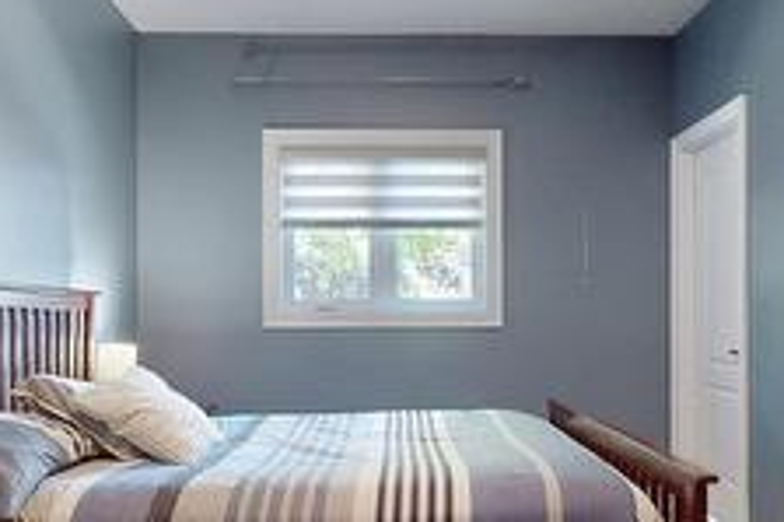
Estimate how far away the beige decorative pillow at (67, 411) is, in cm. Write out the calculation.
Endpoints: (15, 385), (144, 456)
Physical span ~ 42.3 cm
Span in the image = sqrt((144 - 15)**2 + (456 - 385)**2) = 147 px
Focal length ~ 800 px
Depth = focal length * physical span / span in the image = 800 * 42.3 / 147 = 230.2 cm
